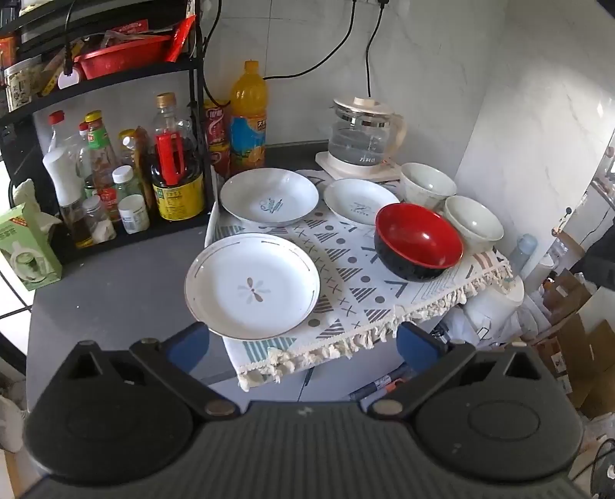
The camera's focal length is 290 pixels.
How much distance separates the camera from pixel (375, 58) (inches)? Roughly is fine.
26
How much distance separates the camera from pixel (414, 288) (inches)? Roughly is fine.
19
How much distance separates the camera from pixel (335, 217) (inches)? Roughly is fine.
24
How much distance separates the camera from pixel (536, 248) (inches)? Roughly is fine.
37
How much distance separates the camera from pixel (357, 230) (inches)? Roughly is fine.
23
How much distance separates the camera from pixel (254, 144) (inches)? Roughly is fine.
24
